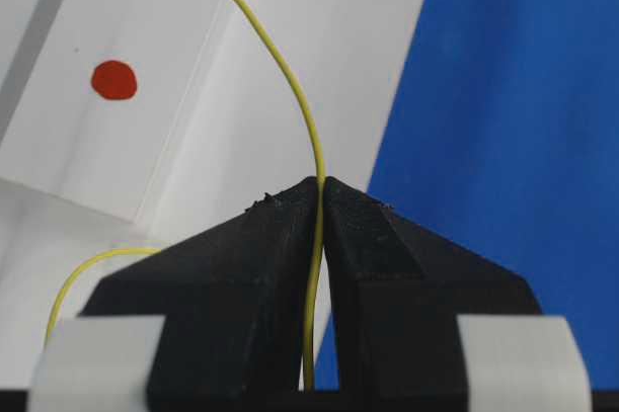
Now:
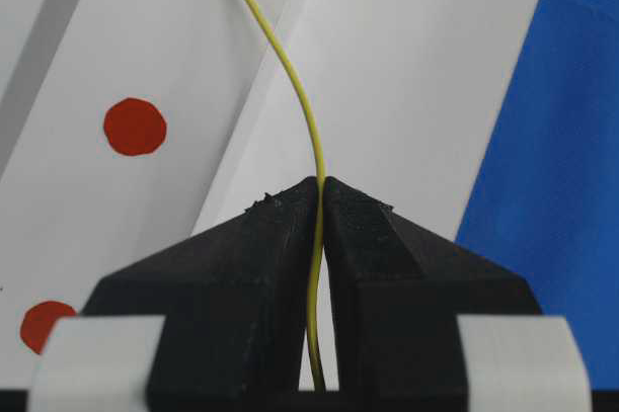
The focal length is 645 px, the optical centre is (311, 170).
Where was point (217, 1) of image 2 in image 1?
out of view
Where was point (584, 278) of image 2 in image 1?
[512, 88]
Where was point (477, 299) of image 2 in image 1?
on the gripper
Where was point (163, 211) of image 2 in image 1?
[192, 0]
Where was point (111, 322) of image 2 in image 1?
on the gripper
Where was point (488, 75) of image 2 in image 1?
out of view
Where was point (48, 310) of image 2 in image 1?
[111, 66]
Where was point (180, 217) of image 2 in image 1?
[204, 5]
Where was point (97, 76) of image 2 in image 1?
out of view
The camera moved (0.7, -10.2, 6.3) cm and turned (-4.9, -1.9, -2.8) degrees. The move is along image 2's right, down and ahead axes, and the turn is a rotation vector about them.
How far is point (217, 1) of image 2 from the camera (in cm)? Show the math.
In image 1: out of view, so can't triangulate
Depth by eye: about 18.6 cm
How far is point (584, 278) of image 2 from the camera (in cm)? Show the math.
In image 1: (512, 88)
Lens distortion: small
Without the rotation = (512, 88) rotated by (4.9, 1.9, 2.8) degrees = (544, 41)
Parallax in y = 41 - 278 = -237 px
Pixels from centre = 41 - 170 = -129 px
Depth = (focal length * move down - pixels from centre * move ahead) / parallax = (645 * (-10.2) - (-129) * 6.3) / (-237) = (-6579 - (-812.7)) / (-237) = -5766.3 / (-237) = 24.3 cm
